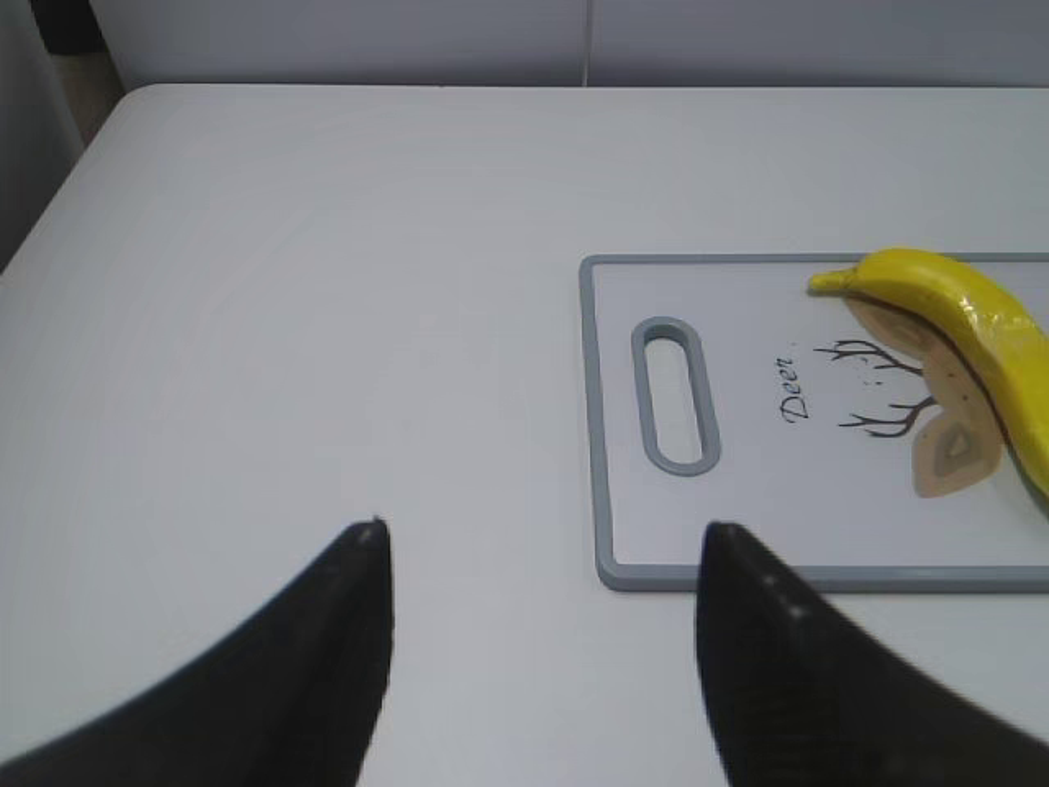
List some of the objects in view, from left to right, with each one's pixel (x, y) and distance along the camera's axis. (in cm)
1. white cutting board: [838, 504], 39.4 cm
2. yellow banana: [1007, 350], 42.1 cm

